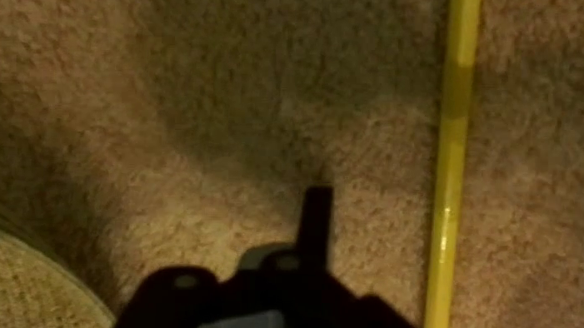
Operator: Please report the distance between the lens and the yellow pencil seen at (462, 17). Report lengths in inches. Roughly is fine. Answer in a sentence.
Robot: The yellow pencil seen at (462, 17) appears at a camera distance of 5 in.
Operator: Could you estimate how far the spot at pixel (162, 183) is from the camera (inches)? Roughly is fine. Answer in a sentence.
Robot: The image puts the spot at pixel (162, 183) at a depth of 6 in.
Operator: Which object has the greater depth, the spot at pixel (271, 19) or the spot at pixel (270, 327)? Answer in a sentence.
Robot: Of the spot at pixel (271, 19) and the spot at pixel (270, 327), the one farther from the camera is the spot at pixel (271, 19).
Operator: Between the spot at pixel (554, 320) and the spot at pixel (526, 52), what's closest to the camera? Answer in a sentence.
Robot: Of the spot at pixel (554, 320) and the spot at pixel (526, 52), nearest the camera position is the spot at pixel (526, 52).
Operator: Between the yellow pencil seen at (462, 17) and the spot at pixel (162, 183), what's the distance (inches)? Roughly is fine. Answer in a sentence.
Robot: The segment joining the yellow pencil seen at (462, 17) and the spot at pixel (162, 183) has a length of 3 in.
